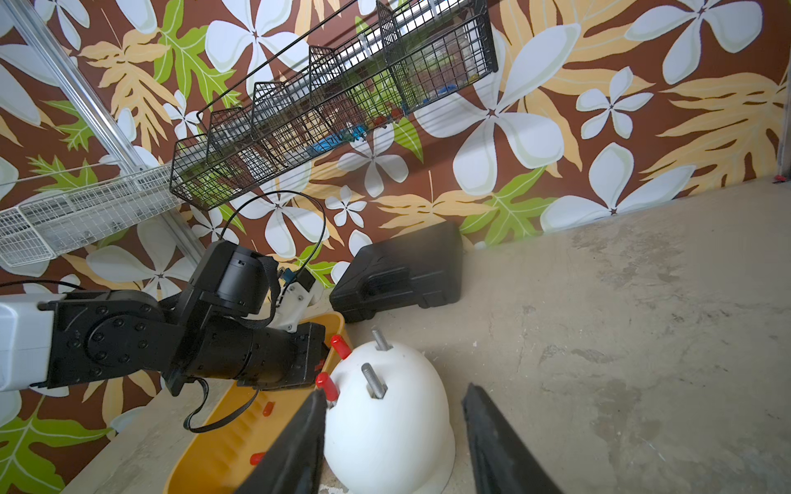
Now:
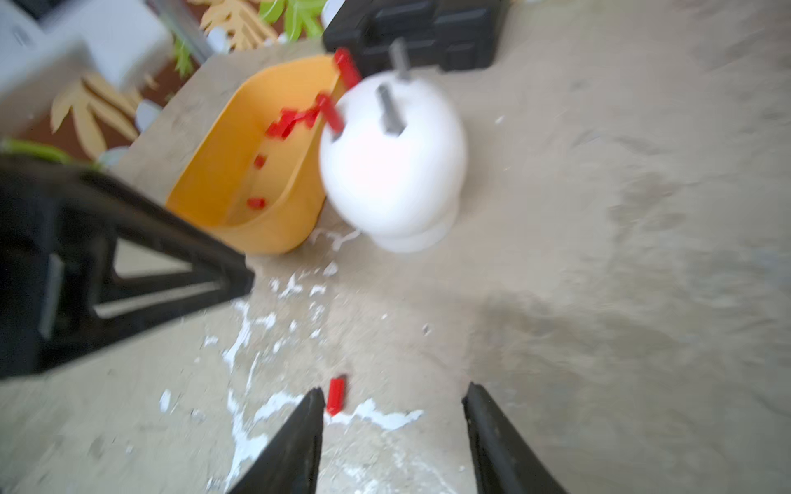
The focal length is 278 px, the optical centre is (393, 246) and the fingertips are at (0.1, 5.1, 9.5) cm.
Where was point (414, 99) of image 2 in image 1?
[392, 363]
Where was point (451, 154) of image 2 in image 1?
[430, 405]
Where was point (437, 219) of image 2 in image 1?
[431, 470]
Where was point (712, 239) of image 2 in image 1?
[696, 446]
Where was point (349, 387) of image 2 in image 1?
out of view
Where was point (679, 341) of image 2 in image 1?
out of view
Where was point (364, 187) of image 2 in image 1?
[357, 449]
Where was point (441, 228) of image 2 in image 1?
[438, 479]
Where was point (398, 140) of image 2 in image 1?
[381, 404]
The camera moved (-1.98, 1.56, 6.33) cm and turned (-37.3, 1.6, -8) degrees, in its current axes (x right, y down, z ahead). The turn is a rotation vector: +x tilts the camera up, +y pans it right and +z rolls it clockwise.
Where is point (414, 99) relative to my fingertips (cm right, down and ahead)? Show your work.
Match in image 1: (392, 363)
Lens distortion: small, but non-square pixels can throw off triangulation
Depth by eye ≈ 17.9 cm
Right of the camera ≈ 1.3 cm
Down from the camera ≈ -8.9 cm
From the fingertips = (right, down, depth) − fingertips = (1.3, -8.9, 17.9) − (0.1, 5.1, 9.5) = (1.2, -14.0, 8.4) cm
Between the fingers? no
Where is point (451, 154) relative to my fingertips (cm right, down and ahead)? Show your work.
Match in image 1: (430, 405)
Lens distortion: small, but non-square pixels can throw off triangulation
Depth by eye ≈ 18.9 cm
Right of the camera ≈ 3.9 cm
Down from the camera ≈ -5.8 cm
From the fingertips = (right, down, depth) − fingertips = (3.9, -5.8, 18.9) − (0.1, 5.1, 9.5) = (3.8, -10.9, 9.4) cm
Between the fingers? no
